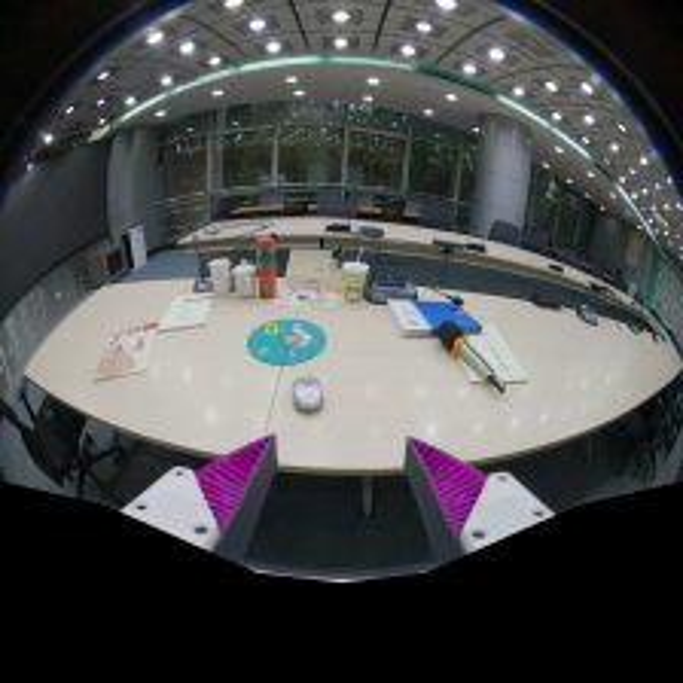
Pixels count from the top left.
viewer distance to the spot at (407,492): 122.2 cm
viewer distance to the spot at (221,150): 391.2 cm
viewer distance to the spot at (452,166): 450.7 cm
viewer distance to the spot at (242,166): 421.6 cm
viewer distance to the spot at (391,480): 128.8 cm
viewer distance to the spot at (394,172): 464.3 cm
